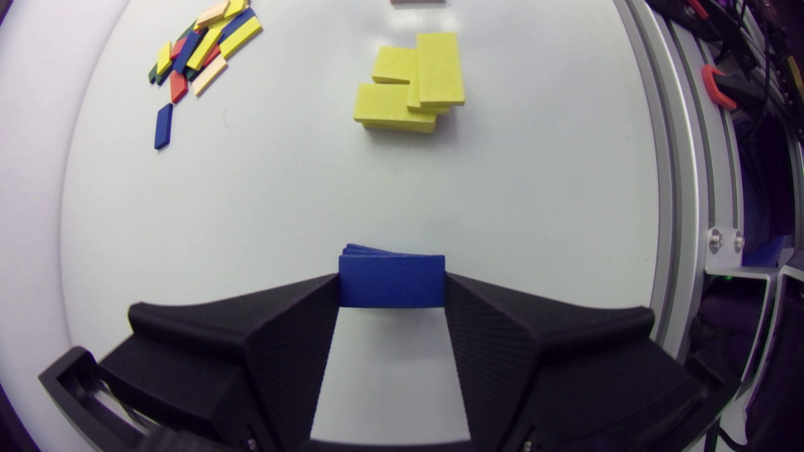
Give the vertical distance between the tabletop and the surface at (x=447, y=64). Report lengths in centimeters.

3.5 centimetres

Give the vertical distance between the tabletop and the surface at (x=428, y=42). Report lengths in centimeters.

3.5 centimetres

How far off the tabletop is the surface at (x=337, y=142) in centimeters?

0.0 centimetres

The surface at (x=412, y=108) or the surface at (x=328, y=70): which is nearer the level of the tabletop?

the surface at (x=328, y=70)

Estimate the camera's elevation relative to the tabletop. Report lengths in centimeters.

15.3 centimetres

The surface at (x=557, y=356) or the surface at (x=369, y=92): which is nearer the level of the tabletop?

the surface at (x=369, y=92)

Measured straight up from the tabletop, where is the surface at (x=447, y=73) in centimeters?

3.5 centimetres

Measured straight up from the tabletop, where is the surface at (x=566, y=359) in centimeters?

9.9 centimetres

